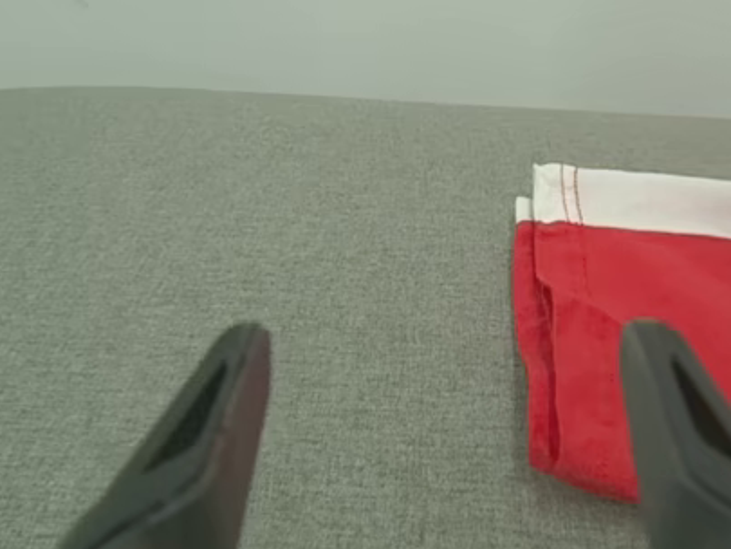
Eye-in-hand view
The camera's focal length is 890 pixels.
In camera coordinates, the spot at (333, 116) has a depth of 453 millimeters.
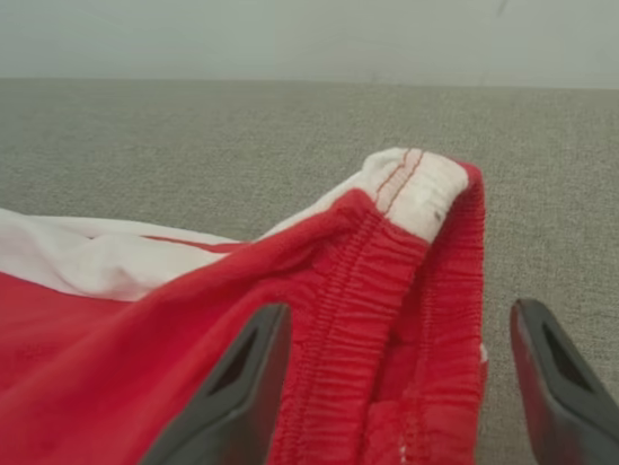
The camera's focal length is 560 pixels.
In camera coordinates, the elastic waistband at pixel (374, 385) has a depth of 121 millimeters.
